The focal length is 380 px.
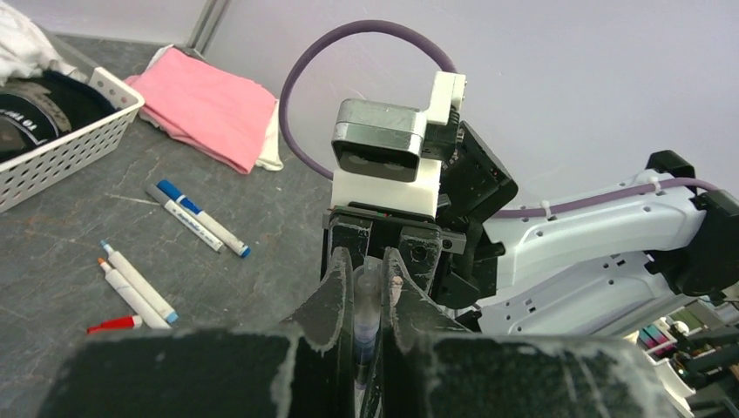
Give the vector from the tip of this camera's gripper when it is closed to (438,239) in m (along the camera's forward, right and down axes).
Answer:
(0.041, 0.034, -0.004)

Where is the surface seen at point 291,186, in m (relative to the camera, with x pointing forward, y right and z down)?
(0.674, -0.150, -0.042)

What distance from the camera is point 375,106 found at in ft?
0.569

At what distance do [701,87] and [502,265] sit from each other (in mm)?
517

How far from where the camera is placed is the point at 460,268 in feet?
0.972

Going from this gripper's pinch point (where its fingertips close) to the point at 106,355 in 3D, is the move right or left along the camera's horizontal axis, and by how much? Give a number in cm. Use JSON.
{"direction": "left", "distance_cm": 2.2}

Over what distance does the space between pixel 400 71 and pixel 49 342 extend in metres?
0.629

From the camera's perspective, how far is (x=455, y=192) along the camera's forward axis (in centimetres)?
26.6

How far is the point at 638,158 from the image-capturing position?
2.047 ft

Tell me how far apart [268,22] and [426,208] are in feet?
2.337

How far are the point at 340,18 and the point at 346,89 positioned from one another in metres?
0.129

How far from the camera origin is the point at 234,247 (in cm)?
48.4

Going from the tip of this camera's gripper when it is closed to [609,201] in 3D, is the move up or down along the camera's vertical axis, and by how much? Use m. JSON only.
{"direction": "up", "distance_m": 0.026}

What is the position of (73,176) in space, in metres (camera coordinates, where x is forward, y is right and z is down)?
(0.418, -0.338, -0.038)

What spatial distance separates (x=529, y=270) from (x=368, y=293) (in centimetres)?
27.3

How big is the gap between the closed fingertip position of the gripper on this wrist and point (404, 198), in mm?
67

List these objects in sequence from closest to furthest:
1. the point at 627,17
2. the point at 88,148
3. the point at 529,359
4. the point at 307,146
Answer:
the point at 529,359
the point at 88,148
the point at 627,17
the point at 307,146

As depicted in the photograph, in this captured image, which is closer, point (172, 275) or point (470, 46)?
point (172, 275)

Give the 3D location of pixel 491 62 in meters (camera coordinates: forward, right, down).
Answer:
(0.651, 0.202, -0.257)

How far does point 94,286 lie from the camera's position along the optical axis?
1.167 feet

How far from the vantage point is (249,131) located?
0.647m

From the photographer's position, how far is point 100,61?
57.3 centimetres

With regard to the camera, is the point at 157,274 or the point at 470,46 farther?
the point at 470,46

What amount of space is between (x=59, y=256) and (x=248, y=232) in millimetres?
217

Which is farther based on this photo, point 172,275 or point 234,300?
point 234,300

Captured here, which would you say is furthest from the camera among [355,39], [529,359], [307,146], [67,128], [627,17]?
[307,146]

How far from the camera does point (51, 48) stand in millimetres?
419
